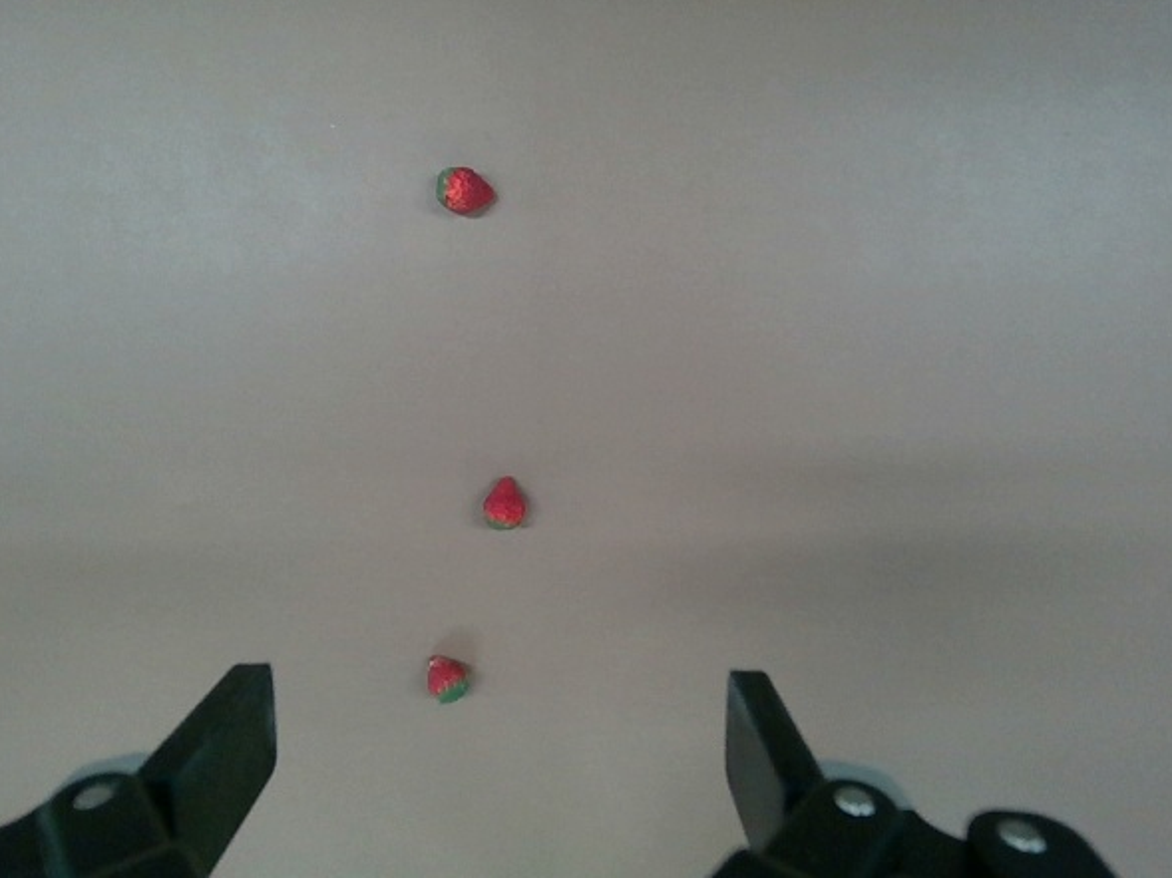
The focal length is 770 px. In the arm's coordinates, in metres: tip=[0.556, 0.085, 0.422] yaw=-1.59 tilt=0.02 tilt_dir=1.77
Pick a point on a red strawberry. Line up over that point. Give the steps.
Red strawberry: pixel (466, 192)
Spot straight below the gripper: (547, 415)
Error right in the picture ≈ -0.053 m
Error up in the picture ≈ 0.162 m
Picture right, in the arm's axes = (cos(yaw), sin(yaw)) = (cos(-1.59), sin(-1.59)) = (-0.019, -1.000)
Picture up, in the arm's axes = (-sin(yaw), cos(yaw)) = (1.000, -0.019)
Move = error right · picture right + error up · picture up = -0.053 · (-0.019, -1.000) + 0.162 · (1.000, -0.019) = (0.163, 0.050) m
New position = tip + move = (0.556, 0.085) + (0.163, 0.050) = (0.719, 0.135) m
Length of the move = √(0.163² + 0.050²) = 0.170 m
Already lined up (within 0.02 m)? 0.170 ≥ 0.02, so no
